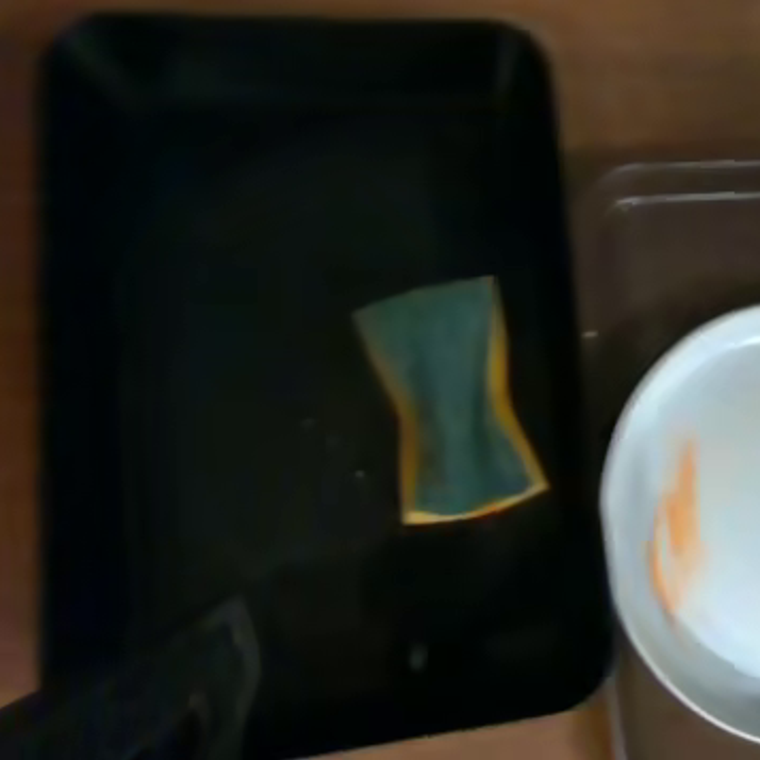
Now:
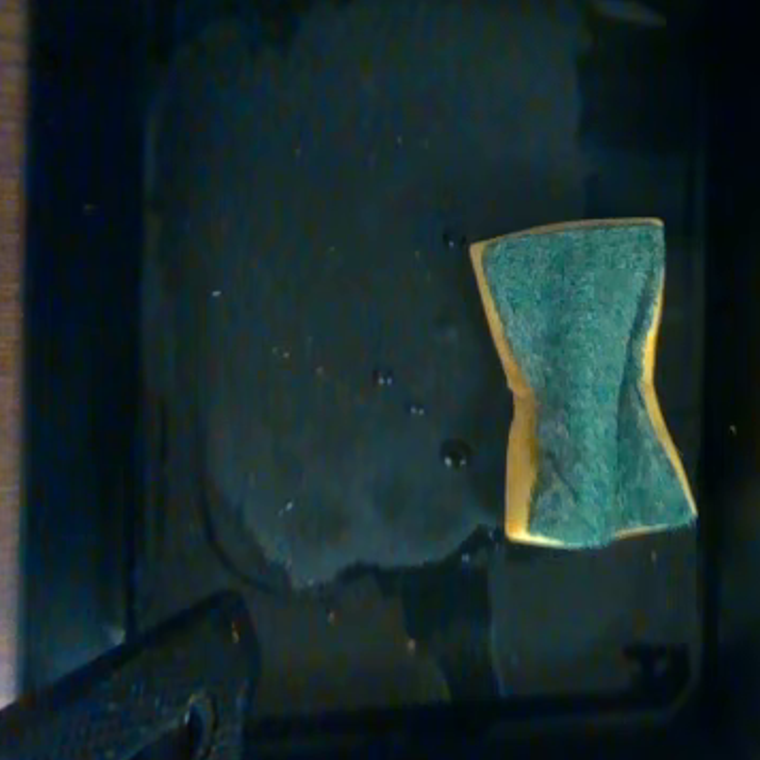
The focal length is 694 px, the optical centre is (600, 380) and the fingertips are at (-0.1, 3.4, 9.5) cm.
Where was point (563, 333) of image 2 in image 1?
[423, 365]
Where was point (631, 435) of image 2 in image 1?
[484, 433]
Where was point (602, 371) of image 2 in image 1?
[455, 388]
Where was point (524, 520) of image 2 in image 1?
[417, 508]
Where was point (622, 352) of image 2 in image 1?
[470, 373]
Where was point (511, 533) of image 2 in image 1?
[407, 518]
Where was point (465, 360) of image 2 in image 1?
[365, 400]
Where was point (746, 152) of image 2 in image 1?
[545, 221]
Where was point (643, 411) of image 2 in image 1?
[492, 415]
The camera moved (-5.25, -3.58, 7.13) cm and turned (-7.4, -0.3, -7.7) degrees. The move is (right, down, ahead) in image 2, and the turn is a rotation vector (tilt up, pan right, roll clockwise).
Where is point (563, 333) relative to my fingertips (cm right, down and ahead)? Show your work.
In image 1: (423, 365)
Lens distortion: small
Corrected for the turn = (423, 365) rotated by (7.4, 0.3, 7.7) degrees = (434, 251)
Disparity in x = 434 - 563 = -129 px
Pixels from centre = 434 - 600 = -166 px
Depth = (focal length × move right - pixels from centre × move ahead) / disparity = (694 × (-5.25) - (-166) × 7.13) / (-129) = (-3643.5 - (-1183.58)) / (-129) = -2459.92 / (-129) = 19.1 cm
Right of the camera = (x - centre x) × depth / focal length = (563 - 600) × 19.1 / 694 = -1.0 cm
Down from the camera = (y - centre y) × depth / focal length = (333 - 380) × 19.1 / 694 = -1.3 cm
Offset = (right, down, depth) - fingertips = (-1.0, -1.3, 19.1) - (-0.1, 3.4, 9.5) = (-0.9, -4.7, 9.6) cm
Between the fingers? no
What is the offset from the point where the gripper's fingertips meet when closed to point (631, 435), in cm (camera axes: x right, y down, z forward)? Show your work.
In image 1: (484, 433)
Lens distortion: small
Corrected for the turn = (484, 433) rotated by (7.4, 0.3, 7.7) degrees = (488, 328)
Disparity in x = 488 - 631 = -143 px
Pixels from centre = 488 - 600 = -112 px
Depth = (focal length × move right - pixels from centre × move ahead) / disparity = (694 × (-5.25) - (-112) × 7.13) / (-143) = (-3643.5 - (-798.56)) / (-143) = -2844.94 / (-143) = 19.9 cm
Right of the camera = (x - centre x) × depth / focal length = (631 - 600) × 19.9 / 694 = 0.9 cm
Down from the camera = (y - centre y) × depth / focal length = (435 - 380) × 19.9 / 694 = 1.6 cm
Offset = (right, down, depth) - fingertips = (0.9, 1.6, 19.9) - (-0.1, 3.4, 9.5) = (1.0, -1.8, 10.4) cm
Between the fingers? no
